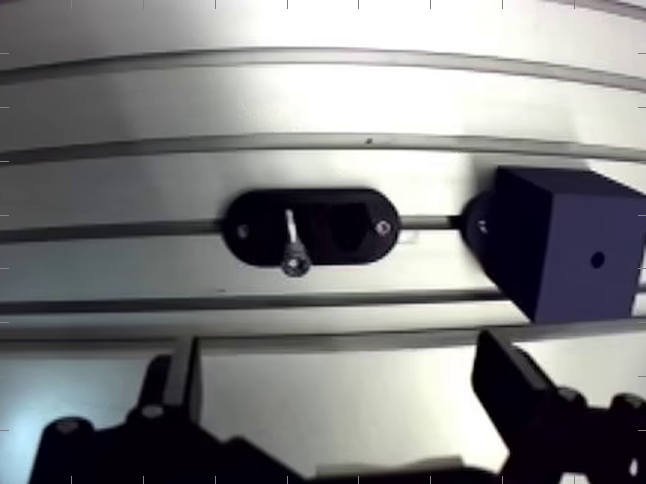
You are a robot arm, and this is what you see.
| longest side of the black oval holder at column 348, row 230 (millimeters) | 106 |
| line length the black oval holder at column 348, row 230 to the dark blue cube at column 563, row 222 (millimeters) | 122 |
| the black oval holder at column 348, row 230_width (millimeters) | 44 |
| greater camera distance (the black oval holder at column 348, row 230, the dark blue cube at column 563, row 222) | black oval holder |
